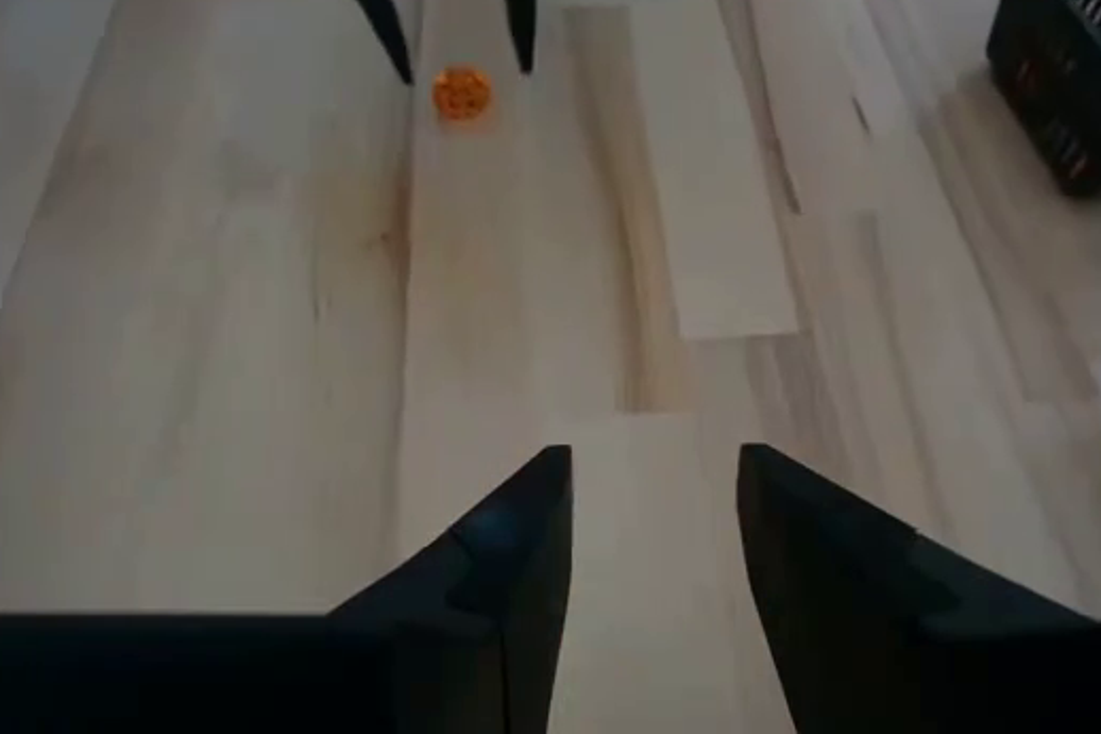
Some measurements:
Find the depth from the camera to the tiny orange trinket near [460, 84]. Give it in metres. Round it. Close to 0.28 m.
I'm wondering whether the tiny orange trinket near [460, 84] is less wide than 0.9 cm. no
